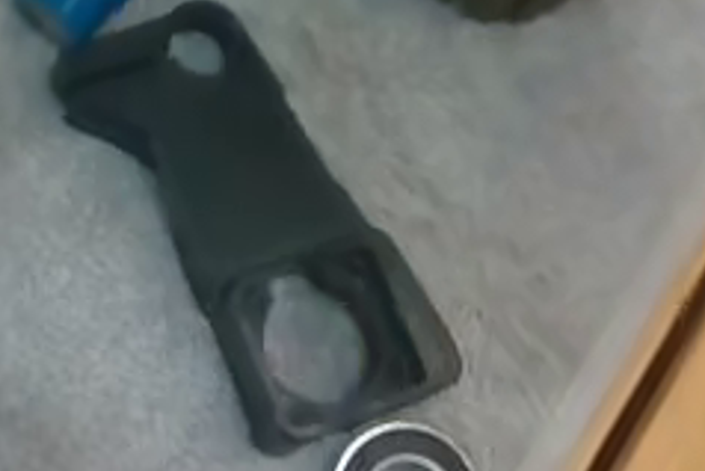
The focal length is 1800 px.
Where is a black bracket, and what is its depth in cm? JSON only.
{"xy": [179, 90], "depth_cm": 36.2}
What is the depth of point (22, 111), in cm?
36.7
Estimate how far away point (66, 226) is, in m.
0.361
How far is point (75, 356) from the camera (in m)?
0.352
